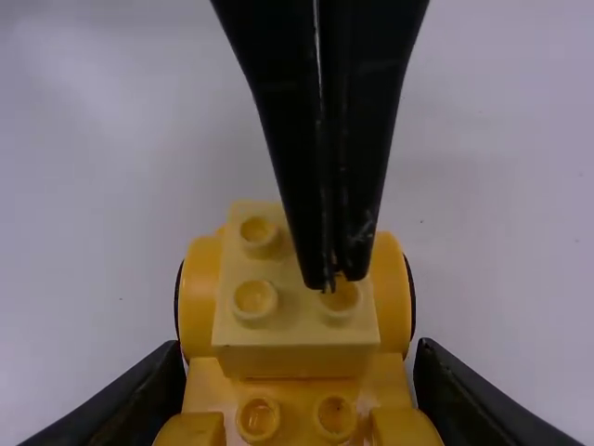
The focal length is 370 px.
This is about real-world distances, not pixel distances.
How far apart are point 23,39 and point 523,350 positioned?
301 mm

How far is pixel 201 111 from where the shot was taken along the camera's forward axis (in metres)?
0.18

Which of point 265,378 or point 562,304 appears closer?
point 265,378

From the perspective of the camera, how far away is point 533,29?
0.22m

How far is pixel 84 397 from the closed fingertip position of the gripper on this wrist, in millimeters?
63

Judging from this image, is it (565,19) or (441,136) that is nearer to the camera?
(441,136)

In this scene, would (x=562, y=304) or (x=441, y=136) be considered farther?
(x=441, y=136)

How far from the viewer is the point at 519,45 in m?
0.21

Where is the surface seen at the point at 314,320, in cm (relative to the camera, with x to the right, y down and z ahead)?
(0.3, 1.9, 7.4)

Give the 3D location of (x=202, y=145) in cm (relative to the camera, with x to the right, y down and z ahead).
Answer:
(-4.3, -3.7, 16.3)

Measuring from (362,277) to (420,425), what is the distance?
0.103 ft

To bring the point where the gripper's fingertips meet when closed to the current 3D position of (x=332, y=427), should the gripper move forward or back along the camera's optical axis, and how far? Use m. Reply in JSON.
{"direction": "back", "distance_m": 0.019}

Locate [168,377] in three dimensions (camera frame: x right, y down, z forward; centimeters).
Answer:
(-3.0, 3.5, 8.3)

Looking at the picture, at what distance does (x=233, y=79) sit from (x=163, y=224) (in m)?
0.10

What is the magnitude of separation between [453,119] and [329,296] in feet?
0.43

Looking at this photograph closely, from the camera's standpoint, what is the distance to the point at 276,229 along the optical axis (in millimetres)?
83

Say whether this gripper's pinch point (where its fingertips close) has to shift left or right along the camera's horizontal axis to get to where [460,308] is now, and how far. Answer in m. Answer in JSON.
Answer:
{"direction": "right", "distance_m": 0.051}

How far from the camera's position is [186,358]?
88mm

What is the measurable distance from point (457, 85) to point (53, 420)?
0.21 m

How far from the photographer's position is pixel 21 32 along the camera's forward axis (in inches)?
8.84

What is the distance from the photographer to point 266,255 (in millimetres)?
82

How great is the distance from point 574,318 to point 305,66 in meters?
0.12

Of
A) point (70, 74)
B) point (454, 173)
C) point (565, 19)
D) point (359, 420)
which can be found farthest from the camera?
point (565, 19)

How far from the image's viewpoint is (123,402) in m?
0.06

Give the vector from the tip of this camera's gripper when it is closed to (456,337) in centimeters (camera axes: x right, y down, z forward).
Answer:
(4.8, -0.1, 1.6)

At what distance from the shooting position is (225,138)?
0.541 ft

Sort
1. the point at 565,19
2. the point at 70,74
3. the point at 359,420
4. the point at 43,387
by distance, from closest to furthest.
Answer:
1. the point at 359,420
2. the point at 43,387
3. the point at 70,74
4. the point at 565,19
